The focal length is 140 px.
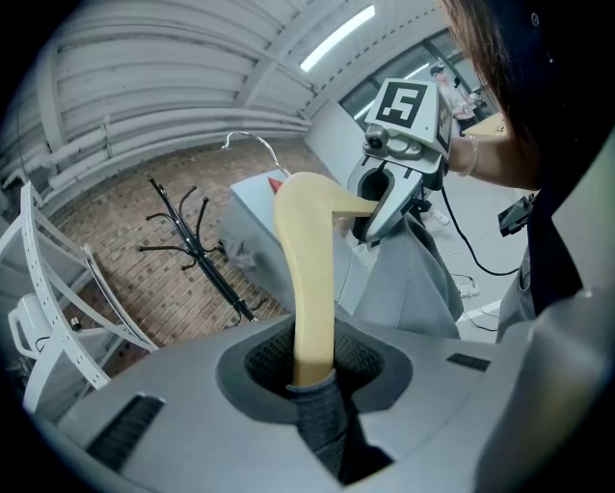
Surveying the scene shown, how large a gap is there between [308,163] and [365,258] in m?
2.185

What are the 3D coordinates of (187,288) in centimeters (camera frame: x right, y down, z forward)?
(-82.1, 29.3, 81.6)

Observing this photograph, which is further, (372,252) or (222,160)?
(372,252)

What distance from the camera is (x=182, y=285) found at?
31.56 inches

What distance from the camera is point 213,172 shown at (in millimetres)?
1262

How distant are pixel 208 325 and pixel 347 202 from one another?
3.783 ft

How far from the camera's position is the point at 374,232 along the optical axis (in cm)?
16.2

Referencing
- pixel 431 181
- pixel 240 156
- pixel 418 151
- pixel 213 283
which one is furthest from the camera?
pixel 240 156

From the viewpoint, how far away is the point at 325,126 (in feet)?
8.854

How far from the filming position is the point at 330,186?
0.129 meters

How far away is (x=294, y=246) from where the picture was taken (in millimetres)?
101

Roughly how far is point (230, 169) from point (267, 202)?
113.0 centimetres

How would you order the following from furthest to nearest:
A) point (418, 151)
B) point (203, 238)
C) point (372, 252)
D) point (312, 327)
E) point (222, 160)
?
point (372, 252), point (222, 160), point (203, 238), point (418, 151), point (312, 327)

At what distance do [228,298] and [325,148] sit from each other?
355.2 centimetres

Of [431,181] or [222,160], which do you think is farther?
[222,160]

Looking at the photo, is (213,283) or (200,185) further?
(200,185)

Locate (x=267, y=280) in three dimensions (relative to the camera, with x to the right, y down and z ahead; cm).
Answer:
(-29.0, 24.6, 102.4)

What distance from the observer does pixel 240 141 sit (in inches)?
66.31

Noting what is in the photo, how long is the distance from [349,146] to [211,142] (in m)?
2.726

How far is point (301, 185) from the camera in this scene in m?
0.117

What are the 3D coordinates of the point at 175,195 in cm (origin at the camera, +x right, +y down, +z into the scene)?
(-110.4, -42.5, 93.9)

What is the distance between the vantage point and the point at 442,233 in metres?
1.354

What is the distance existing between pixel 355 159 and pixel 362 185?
346.4 centimetres
